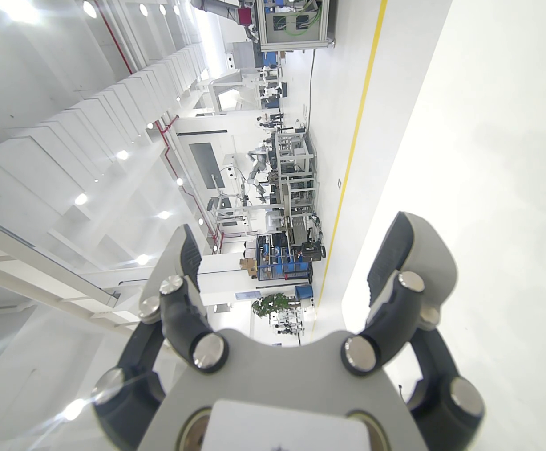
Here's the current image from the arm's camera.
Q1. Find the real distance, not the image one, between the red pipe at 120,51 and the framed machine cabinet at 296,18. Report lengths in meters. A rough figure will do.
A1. distance from the red pipe at 120,51 to the framed machine cabinet at 296,18 is roughly 3.8 metres

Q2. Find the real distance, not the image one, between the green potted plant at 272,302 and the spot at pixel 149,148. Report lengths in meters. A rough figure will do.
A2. distance from the green potted plant at 272,302 to the spot at pixel 149,148 is roughly 5.3 metres

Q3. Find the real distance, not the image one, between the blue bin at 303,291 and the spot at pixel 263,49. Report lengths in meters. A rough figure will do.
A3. distance from the blue bin at 303,291 to the spot at pixel 263,49 is roughly 5.6 metres

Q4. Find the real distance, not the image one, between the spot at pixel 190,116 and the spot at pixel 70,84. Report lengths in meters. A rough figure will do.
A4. distance from the spot at pixel 190,116 to the spot at pixel 70,84 is roughly 2.8 metres

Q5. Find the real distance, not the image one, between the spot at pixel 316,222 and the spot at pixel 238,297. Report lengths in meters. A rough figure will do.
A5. distance from the spot at pixel 316,222 to the spot at pixel 238,297 is roughly 3.7 metres

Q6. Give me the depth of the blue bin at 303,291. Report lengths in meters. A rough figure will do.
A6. The z-distance from the camera to the blue bin at 303,291 is 6.0 metres.

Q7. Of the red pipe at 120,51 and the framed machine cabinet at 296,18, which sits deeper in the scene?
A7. Ranking the red pipe at 120,51 and the framed machine cabinet at 296,18 by depth, the farther comes out as the red pipe.

